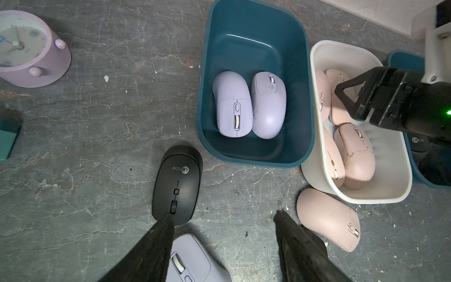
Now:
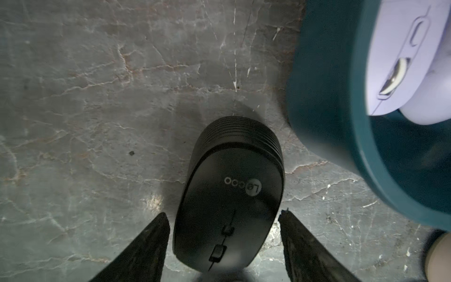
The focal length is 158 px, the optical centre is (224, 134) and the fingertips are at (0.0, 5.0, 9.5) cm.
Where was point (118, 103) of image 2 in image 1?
[125, 147]
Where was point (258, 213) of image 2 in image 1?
[188, 180]
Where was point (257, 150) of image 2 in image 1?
[185, 155]
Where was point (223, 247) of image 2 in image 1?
[175, 202]
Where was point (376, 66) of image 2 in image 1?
[228, 119]
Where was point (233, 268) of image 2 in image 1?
[183, 218]
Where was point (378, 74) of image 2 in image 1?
[229, 122]
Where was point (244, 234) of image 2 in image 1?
[184, 193]
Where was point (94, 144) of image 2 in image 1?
[112, 167]
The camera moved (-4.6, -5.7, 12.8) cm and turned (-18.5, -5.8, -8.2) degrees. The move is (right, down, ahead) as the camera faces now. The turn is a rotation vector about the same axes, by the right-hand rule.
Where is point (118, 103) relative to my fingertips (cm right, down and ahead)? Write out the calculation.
Match in image 1: (125, 147)
Lens distortion: small
Without the rotation = (125, 147) rotated by (18.5, 5.8, 8.2) degrees = (146, 83)
Shift in x = 146 - 118 = 28 px
Pixels from centre = 146 - 224 = -78 px
Depth = (focal length * move right - pixels from centre * move ahead) / shift = (158 * (-4.6) - (-78) * 12.8) / 28 = (-726.8 - (-998.4)) / 28 = 271.6 / 28 = 9.7 cm
Right of the camera = (x - centre x) * depth / focal length = (118 - 224) * 9.7 / 158 = -6.5 cm
Down from the camera = (y - centre y) * depth / focal length = (103 - 134) * 9.7 / 158 = -1.9 cm
From the fingertips = (right, down, depth) - fingertips = (-6.5, -1.9, 9.7) - (0.0, 5.0, 9.5) = (-6.5, -6.9, 0.2) cm
Between the fingers? no
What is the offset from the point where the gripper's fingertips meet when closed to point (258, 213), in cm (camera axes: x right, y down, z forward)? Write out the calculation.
Match in image 1: (188, 180)
Lens distortion: small
Without the rotation = (188, 180) rotated by (18.5, 5.8, 8.2) degrees = (203, 123)
Shift in y = 123 - 213 = -90 px
Pixels from centre = 123 - 134 = -11 px
Depth = (focal length * move down - pixels from centre * move ahead) / shift = (158 * (-5.7) - (-11) * 12.8) / (-90) = (-900.6 - (-140.8)) / (-90) = -759.8 / (-90) = 8.4 cm
Right of the camera: about 1.8 cm
Down from the camera: about 3.9 cm
From the fingertips = (right, down, depth) - fingertips = (1.8, 3.9, 8.4) - (0.0, 5.0, 9.5) = (1.8, -1.1, -1.1) cm
Between the fingers? maybe
